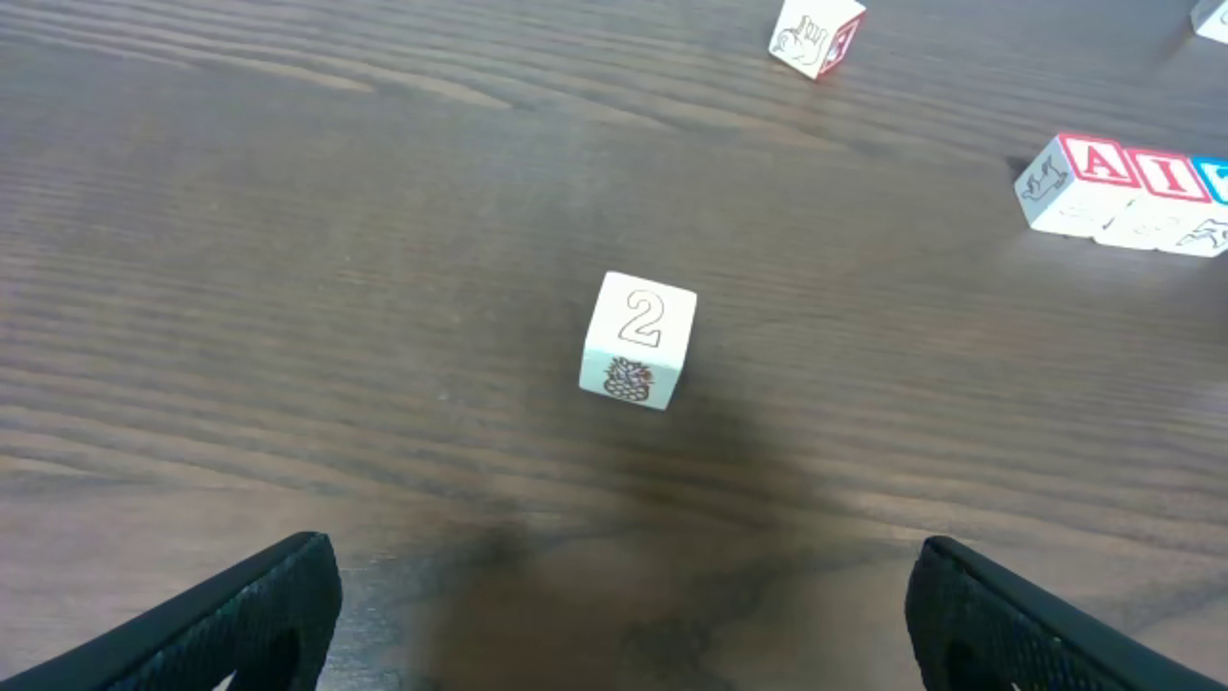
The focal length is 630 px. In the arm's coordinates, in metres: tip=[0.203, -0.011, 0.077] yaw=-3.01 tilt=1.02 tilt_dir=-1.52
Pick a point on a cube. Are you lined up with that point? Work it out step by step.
Cube: at (1077, 185)
Spot straight below the gripper: (573, 641)
Gap right in the image ≈ 0.199 m
Gap up in the image ≈ 0.172 m
Image right, in the arm's axes = (cos(yaw), sin(yaw)) = (cos(-3.01), sin(-3.01)) = (-0.991, -0.131)
Image up, in the arm's axes = (-sin(yaw), cos(yaw)) = (0.131, -0.991)
Move = gap right · image right + gap up · image up = 0.199 · (-0.991, -0.131) + 0.172 · (0.131, -0.991) = (-0.175, -0.197) m
Target = tip + move = (0.203, -0.011) + (-0.175, -0.197) = (0.028, -0.208) m
Distance to move = √((-0.175)² + (-0.197)²) = 0.264 m
Lined up (within 0.02 m)? 0.264 ≥ 0.02, so no
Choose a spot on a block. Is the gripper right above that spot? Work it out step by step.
Block: at (637, 336)
Spot straight below the gripper: (573, 641)
Gap right in the image ≈ 0.014 m
Gap up in the image ≈ 0.080 m
Image right, in the arm's axes = (cos(yaw), sin(yaw)) = (cos(-3.01), sin(-3.01)) = (-0.991, -0.131)
Image up, in the arm's axes = (-sin(yaw), cos(yaw)) = (0.131, -0.991)
Move = gap right · image right + gap up · image up = 0.014 · (-0.991, -0.131) + 0.080 · (0.131, -0.991) = (-0.003, -0.081) m
Target = tip + move = (0.203, -0.011) + (-0.003, -0.081) = (0.200, -0.092) m
Distance to move = √((-0.003)² + (-0.081)²) = 0.081 m
Lined up (within 0.02 m)? 0.081 ≥ 0.02, so no
